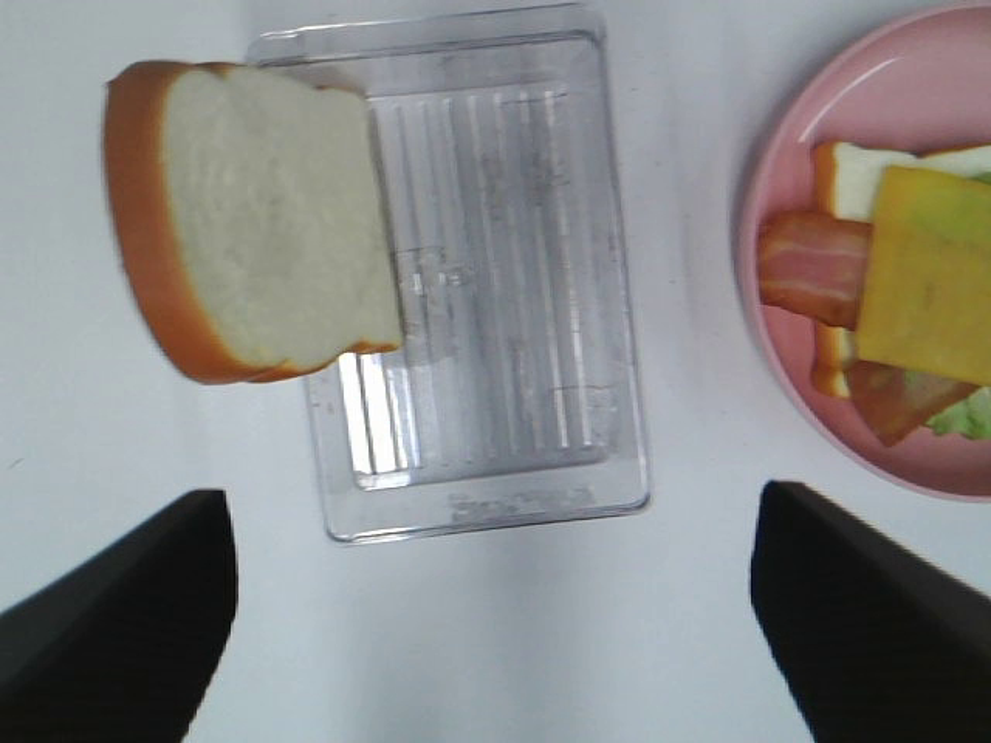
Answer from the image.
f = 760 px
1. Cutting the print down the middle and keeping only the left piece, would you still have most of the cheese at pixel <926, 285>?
no
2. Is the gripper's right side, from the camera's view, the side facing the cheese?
yes
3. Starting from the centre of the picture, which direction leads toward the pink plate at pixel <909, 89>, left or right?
right
